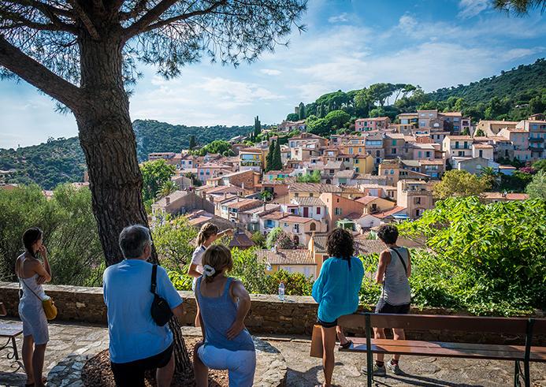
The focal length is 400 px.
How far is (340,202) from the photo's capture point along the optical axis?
4447cm

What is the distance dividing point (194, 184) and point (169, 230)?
55.5 meters

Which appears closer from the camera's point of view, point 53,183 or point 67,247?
point 67,247

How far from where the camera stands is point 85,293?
551 centimetres

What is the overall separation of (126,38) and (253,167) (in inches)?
2528

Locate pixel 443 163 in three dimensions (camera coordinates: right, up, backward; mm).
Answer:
(25843, 4546, -60781)

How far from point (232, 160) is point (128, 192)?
7377 cm

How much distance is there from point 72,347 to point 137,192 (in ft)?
7.82

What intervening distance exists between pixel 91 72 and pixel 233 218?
142ft

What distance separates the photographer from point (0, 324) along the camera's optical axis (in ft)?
14.3

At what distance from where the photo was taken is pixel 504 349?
344cm

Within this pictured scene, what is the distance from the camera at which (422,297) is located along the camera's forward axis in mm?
4793

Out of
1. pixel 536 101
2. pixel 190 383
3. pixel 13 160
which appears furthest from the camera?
pixel 536 101

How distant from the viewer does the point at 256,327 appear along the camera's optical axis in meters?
5.04

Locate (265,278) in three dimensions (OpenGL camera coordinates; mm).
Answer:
(-152, -1822, -8570)

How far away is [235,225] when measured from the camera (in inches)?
1753

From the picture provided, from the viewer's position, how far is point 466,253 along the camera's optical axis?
16.6ft

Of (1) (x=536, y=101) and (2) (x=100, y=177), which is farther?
(1) (x=536, y=101)

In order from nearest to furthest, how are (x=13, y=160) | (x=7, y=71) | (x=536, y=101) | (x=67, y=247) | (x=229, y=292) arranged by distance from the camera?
(x=229, y=292) < (x=7, y=71) < (x=67, y=247) < (x=13, y=160) < (x=536, y=101)

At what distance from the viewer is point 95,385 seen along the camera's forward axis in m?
3.24

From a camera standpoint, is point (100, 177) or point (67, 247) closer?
point (100, 177)

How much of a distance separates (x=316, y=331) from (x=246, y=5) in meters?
3.54

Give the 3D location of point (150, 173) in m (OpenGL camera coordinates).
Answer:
(-20.08, 3.24, -65.81)
